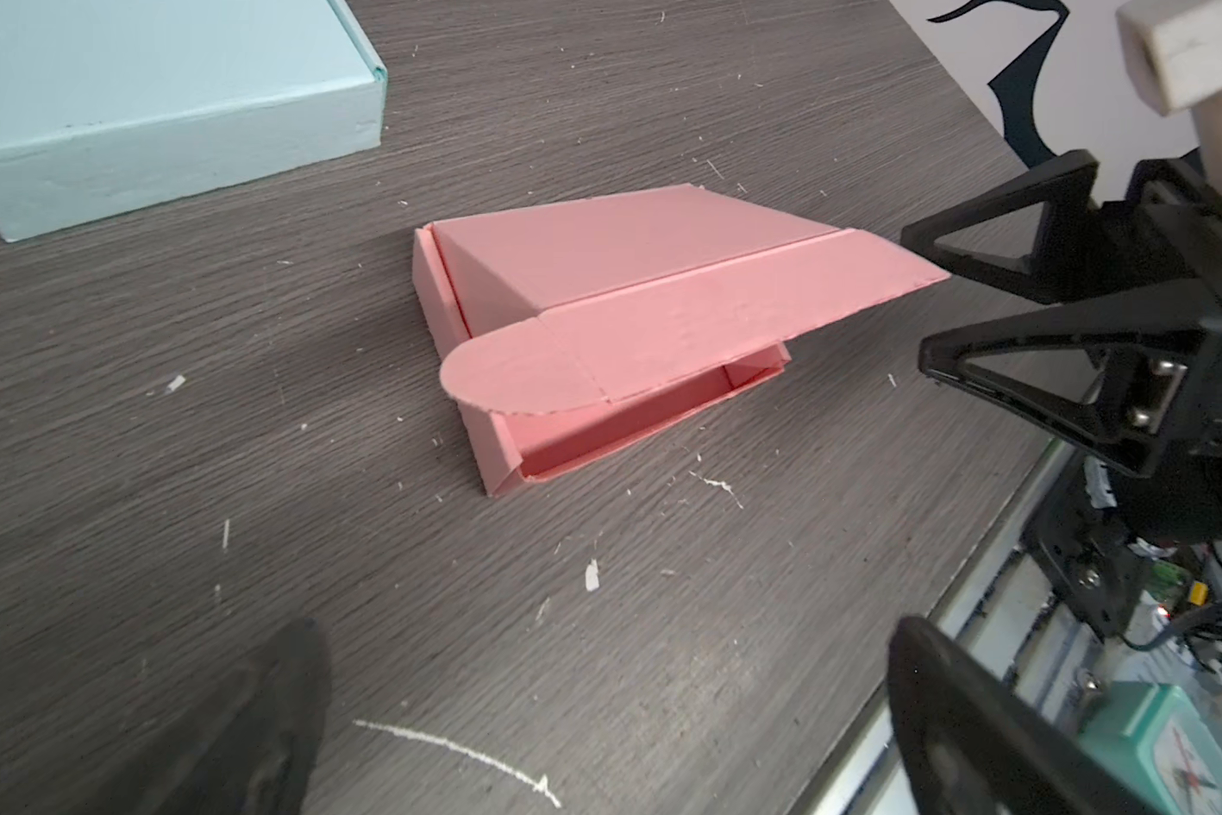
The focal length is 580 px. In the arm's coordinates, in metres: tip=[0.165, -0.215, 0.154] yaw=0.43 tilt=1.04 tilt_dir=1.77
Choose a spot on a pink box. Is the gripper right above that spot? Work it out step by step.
Pink box: pixel (617, 310)
Spot straight below the gripper: (450, 677)
Gap right in the picture ≈ 0.019 m
Gap up in the picture ≈ 0.086 m
Picture right, in the arm's axes = (cos(yaw), sin(yaw)) = (cos(0.43), sin(0.43)) = (0.909, 0.417)
Picture up, in the arm's axes = (-sin(yaw), cos(yaw)) = (-0.417, 0.909)
Move = gap right · picture right + gap up · picture up = 0.019 · (0.909, 0.417) + 0.086 · (-0.417, 0.909) = (-0.019, 0.086) m
New position = tip + move = (0.165, -0.215) + (-0.019, 0.086) = (0.146, -0.129) m
Length of the move = √((-0.019)² + 0.086²) = 0.088 m
Lined up (within 0.02 m)? 0.088 ≥ 0.02, so no
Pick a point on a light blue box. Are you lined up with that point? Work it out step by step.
Light blue box: pixel (123, 62)
Spot straight below the gripper: (450, 677)
Gap right in the picture ≈ -0.154 m
Gap up in the picture ≈ 0.189 m
Picture right, in the arm's axes = (cos(yaw), sin(yaw)) = (cos(0.43), sin(0.43)) = (0.909, 0.417)
Picture up, in the arm's axes = (-sin(yaw), cos(yaw)) = (-0.417, 0.909)
Move = gap right · picture right + gap up · picture up = -0.154 · (0.909, 0.417) + 0.189 · (-0.417, 0.909) = (-0.219, 0.108) m
New position = tip + move = (0.165, -0.215) + (-0.219, 0.108) = (-0.054, -0.107) m
Length of the move = √((-0.219)² + 0.108²) = 0.244 m
Lined up (within 0.02 m)? 0.244 ≥ 0.02, so no
